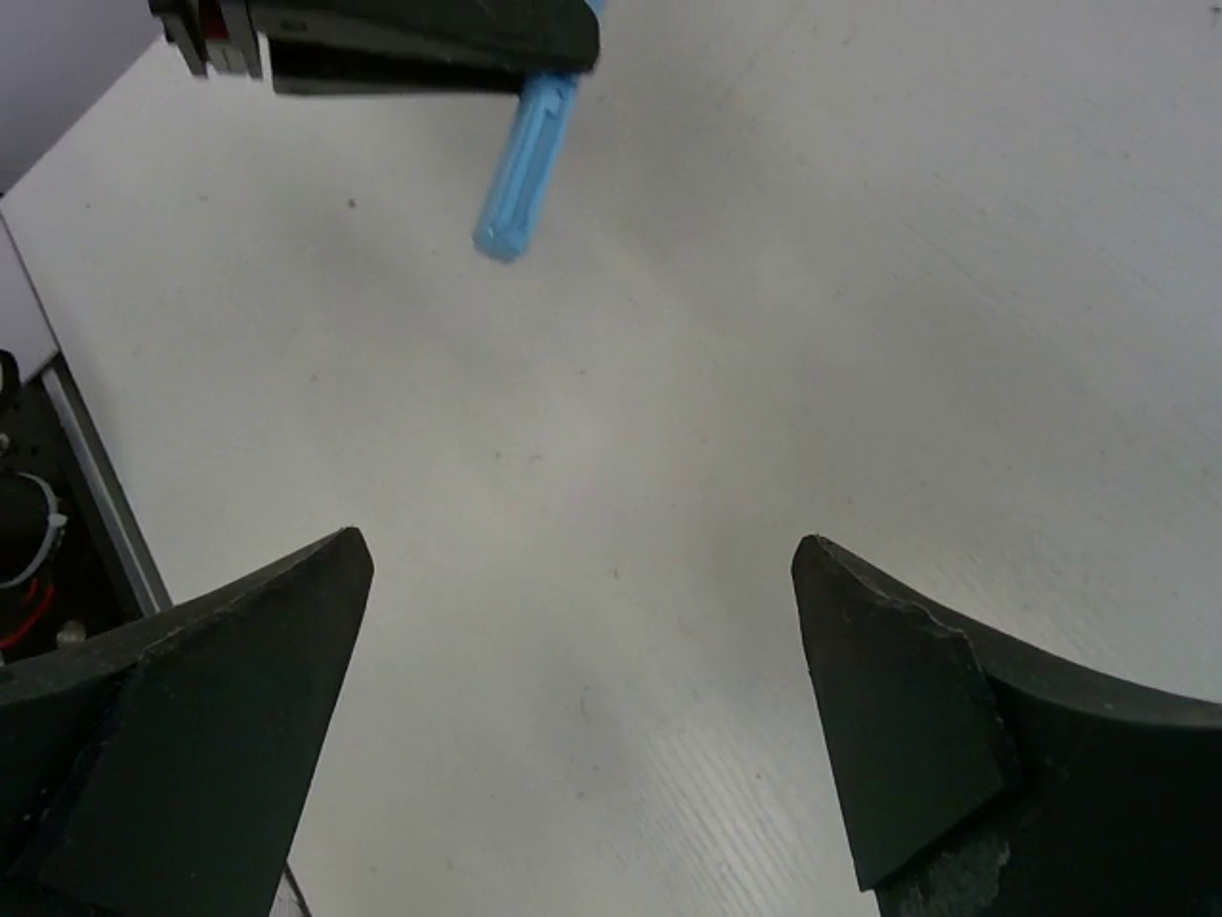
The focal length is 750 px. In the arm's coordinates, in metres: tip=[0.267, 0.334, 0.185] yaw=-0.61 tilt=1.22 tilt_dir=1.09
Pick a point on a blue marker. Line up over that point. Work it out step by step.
Blue marker: pixel (503, 237)
Where the gripper would land: (729, 632)
Gap right in the image ≈ -0.027 m
Gap up in the image ≈ 0.086 m
Image right, in the arm's axes = (cos(yaw), sin(yaw)) = (cos(-0.61), sin(-0.61)) = (0.820, -0.573)
Image up, in the arm's axes = (-sin(yaw), cos(yaw)) = (0.573, 0.820)
Move = gap right × image right + gap up × image up = -0.027 × (0.820, -0.573) + 0.086 × (0.573, 0.820) = (0.027, 0.086) m
Target = tip + move = (0.267, 0.334) + (0.027, 0.086) = (0.294, 0.420) m
Length of the move = √(0.027² + 0.086²) = 0.090 m
Lined up before moving (within 0.02 m)? 0.090 ≥ 0.02, so no
